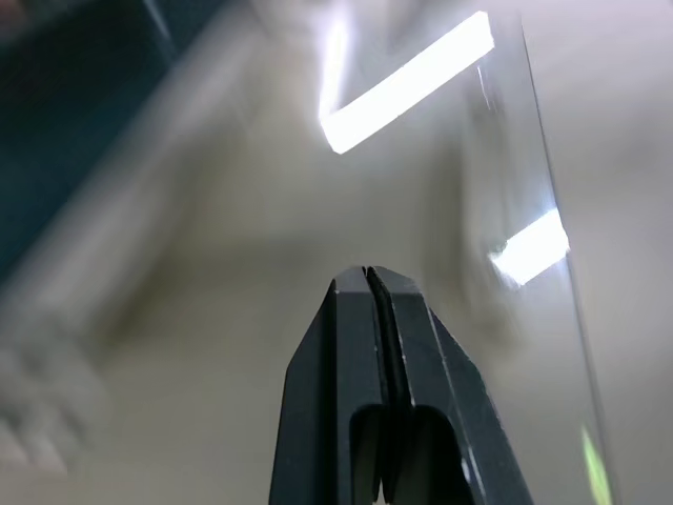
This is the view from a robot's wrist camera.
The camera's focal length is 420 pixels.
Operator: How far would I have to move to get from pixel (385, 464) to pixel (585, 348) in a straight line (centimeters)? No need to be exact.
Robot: Around 12 cm.
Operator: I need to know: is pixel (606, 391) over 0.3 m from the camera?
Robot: No.
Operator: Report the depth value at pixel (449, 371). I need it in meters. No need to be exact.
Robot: Around 0.06 m.
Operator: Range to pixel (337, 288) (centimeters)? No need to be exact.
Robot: Around 8 cm.
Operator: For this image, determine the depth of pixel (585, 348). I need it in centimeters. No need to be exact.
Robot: Around 15 cm.
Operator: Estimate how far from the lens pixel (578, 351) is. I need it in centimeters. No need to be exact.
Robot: Around 15 cm.
